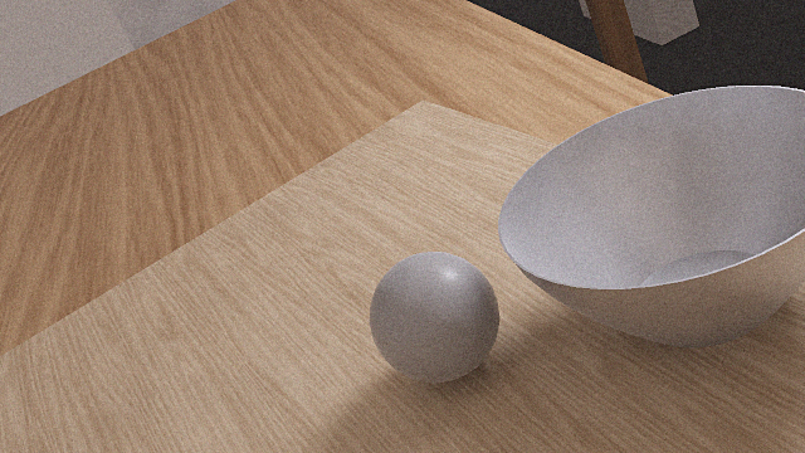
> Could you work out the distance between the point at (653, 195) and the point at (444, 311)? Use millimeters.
115
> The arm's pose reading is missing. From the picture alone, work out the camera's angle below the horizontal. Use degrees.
27
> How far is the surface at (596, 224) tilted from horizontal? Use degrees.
54
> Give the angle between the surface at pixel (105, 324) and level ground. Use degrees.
0
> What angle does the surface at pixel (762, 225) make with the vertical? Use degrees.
40
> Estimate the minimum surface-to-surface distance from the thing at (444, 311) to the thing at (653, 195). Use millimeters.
22
